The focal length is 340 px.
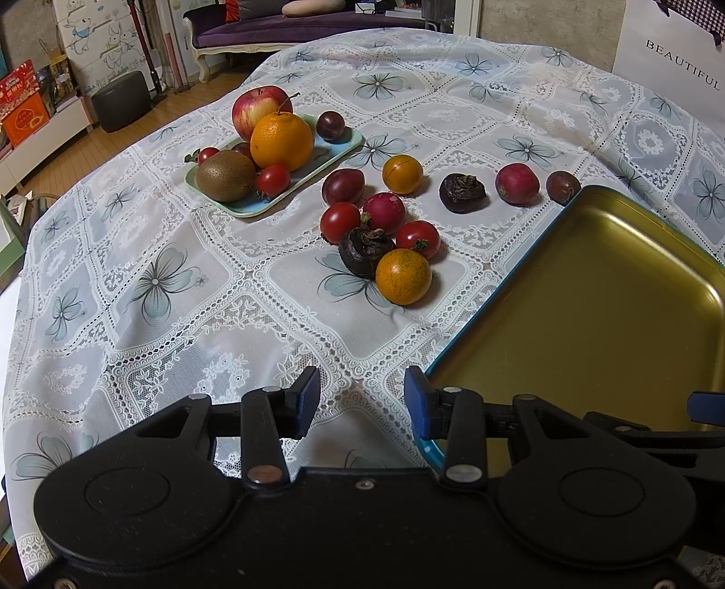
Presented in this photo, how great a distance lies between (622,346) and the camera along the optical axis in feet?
0.65

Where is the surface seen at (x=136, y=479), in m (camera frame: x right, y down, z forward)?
(-0.046, 0.037, 0.048)

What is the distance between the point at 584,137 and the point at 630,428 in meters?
0.41

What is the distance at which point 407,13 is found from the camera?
3.480 feet

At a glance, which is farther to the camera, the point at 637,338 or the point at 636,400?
the point at 637,338

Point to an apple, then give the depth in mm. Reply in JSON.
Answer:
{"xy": [258, 109], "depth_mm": 323}

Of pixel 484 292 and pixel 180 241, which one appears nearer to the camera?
pixel 484 292

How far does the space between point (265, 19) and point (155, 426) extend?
206.4 cm

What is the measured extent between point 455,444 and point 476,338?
143 millimetres

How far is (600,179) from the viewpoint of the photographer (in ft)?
1.02

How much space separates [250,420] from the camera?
8.1 centimetres

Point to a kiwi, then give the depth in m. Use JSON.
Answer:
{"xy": [225, 176], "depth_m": 0.288}

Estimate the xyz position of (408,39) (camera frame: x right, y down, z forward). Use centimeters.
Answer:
(10.2, -60.6, 62.6)

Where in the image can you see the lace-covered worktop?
[181, 295]

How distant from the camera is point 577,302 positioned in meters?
0.22

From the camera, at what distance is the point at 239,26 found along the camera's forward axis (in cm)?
133.8

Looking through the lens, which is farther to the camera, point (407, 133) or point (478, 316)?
point (407, 133)

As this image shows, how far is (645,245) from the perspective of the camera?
0.25 meters

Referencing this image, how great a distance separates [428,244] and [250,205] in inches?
7.30

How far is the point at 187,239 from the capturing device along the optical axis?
0.927ft

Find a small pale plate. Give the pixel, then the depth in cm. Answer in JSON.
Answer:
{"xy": [345, 147], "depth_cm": 36.8}
